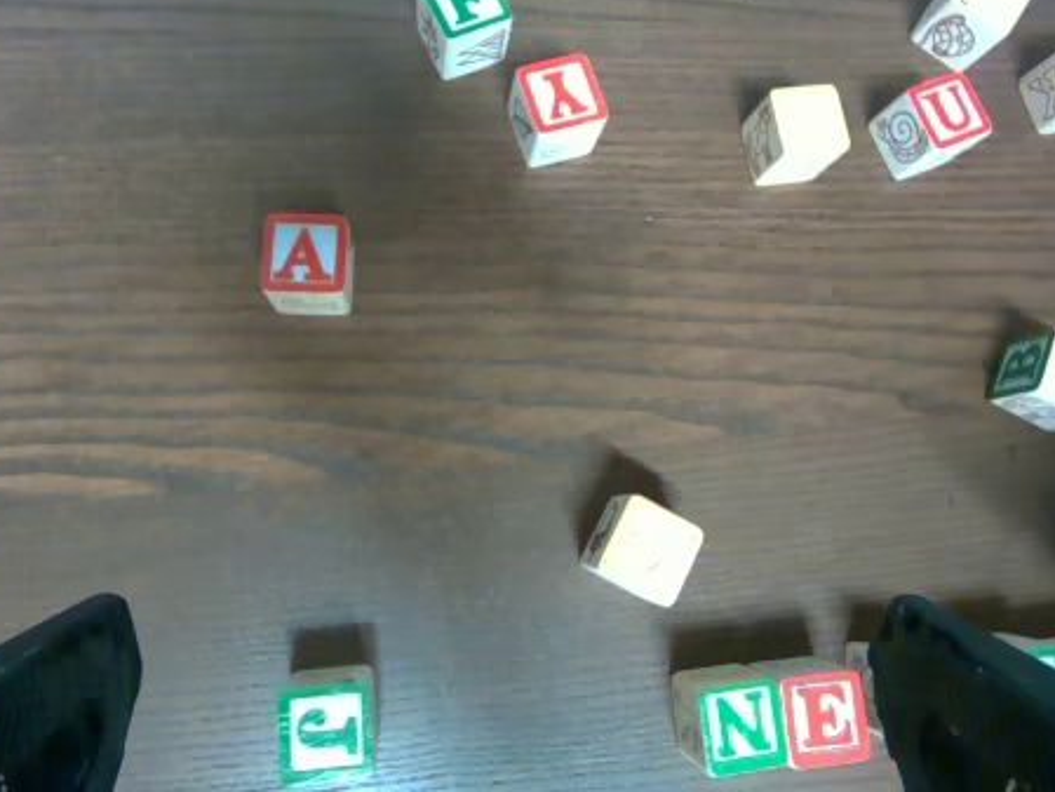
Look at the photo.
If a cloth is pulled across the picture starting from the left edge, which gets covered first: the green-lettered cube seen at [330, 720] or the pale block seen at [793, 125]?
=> The green-lettered cube.
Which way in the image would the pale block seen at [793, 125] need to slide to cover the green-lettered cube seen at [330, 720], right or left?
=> Left.
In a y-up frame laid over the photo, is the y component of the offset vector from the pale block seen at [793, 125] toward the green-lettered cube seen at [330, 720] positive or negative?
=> Negative.
